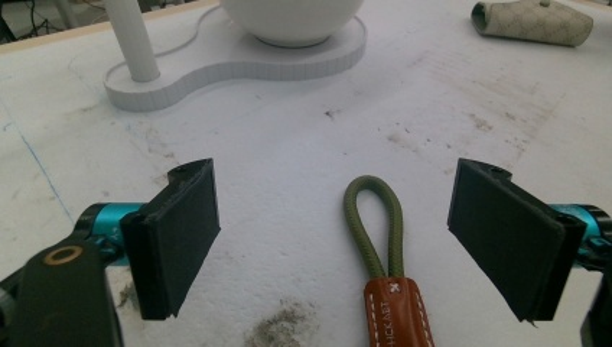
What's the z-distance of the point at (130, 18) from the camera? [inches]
8.1
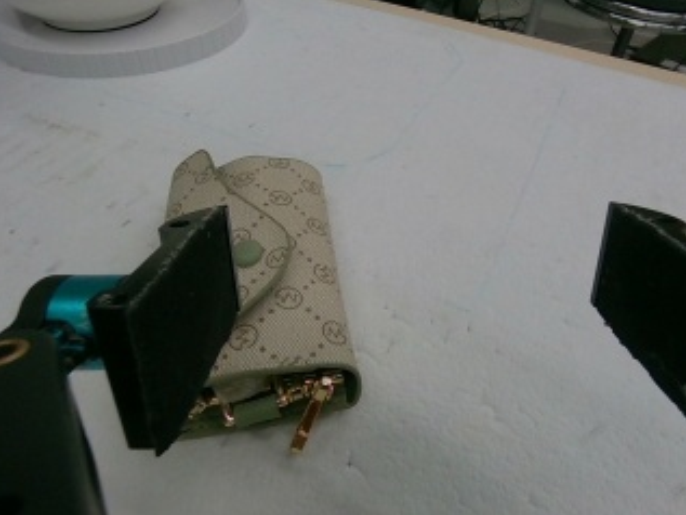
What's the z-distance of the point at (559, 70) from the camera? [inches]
12.4
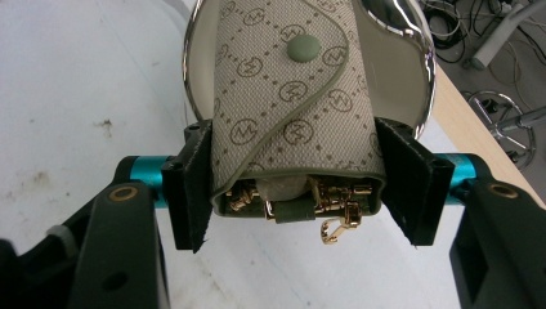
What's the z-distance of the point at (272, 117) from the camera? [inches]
3.7
